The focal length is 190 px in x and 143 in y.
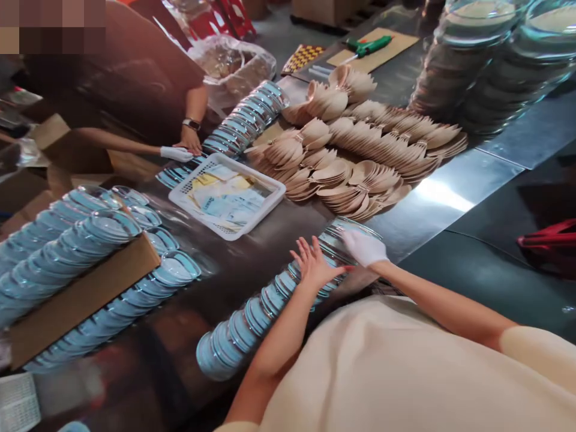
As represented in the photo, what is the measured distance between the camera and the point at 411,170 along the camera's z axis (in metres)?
0.571

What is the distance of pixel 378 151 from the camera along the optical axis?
607 mm

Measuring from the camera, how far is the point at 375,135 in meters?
0.629

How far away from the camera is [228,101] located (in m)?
1.598

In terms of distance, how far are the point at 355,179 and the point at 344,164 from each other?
0.254 ft

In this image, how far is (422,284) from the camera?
33.4 cm

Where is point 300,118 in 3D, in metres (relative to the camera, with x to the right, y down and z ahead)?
(0.053, -0.510, 0.758)

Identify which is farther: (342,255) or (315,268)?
(342,255)

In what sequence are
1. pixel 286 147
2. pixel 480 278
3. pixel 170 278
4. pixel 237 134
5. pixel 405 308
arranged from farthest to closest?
pixel 480 278
pixel 237 134
pixel 170 278
pixel 286 147
pixel 405 308

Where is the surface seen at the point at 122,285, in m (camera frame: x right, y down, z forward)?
(-0.564, 0.317, 0.693)

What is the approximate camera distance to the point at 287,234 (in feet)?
2.425

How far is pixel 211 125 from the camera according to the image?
930 mm

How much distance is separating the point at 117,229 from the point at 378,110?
1104 millimetres

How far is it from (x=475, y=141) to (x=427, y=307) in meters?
0.725

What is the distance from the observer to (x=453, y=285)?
4.259 feet

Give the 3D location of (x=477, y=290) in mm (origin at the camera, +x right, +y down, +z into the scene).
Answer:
(1341, 699, 1239)

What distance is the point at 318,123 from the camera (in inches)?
24.54

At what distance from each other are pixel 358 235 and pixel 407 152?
397mm

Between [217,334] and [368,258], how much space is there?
0.524m

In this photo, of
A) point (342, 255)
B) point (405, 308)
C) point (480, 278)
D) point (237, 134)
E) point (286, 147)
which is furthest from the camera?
point (480, 278)

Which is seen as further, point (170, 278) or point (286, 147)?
point (170, 278)

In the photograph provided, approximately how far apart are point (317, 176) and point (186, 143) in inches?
22.61

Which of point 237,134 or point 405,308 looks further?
point 237,134
